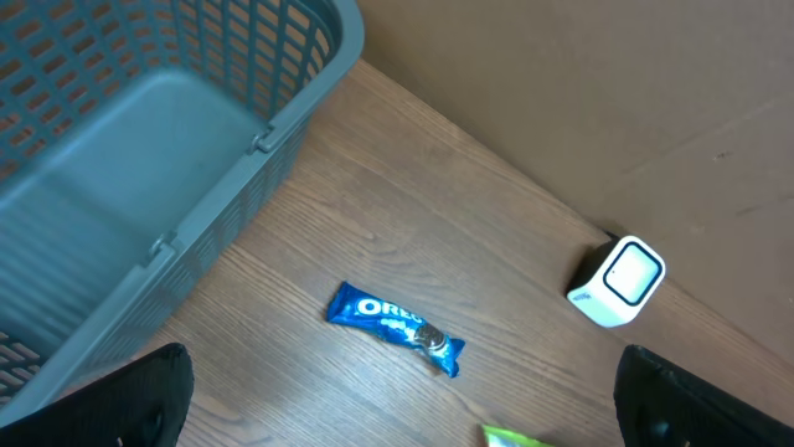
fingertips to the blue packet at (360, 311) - 43.0 centimetres
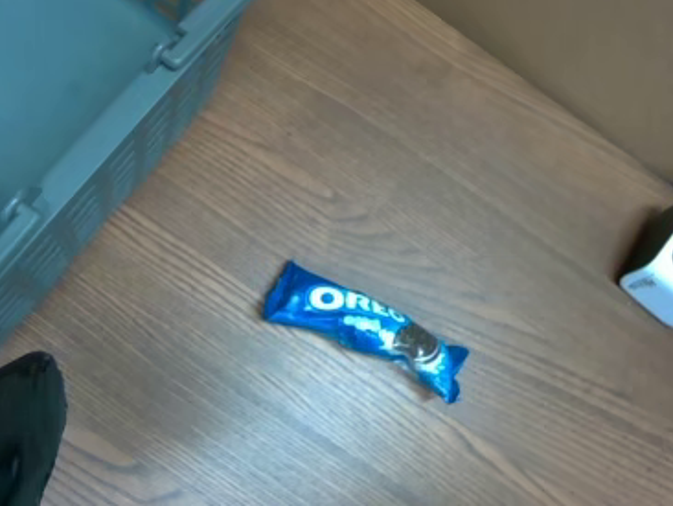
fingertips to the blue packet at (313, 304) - 43.0 centimetres
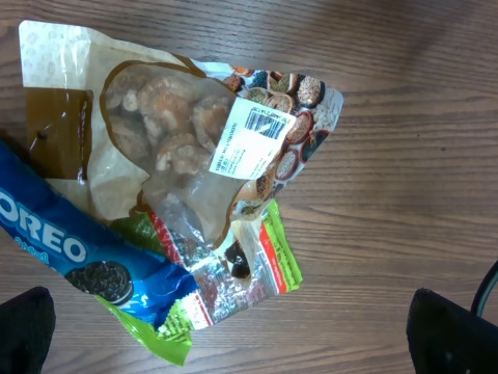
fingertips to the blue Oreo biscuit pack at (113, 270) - 15.6 centimetres
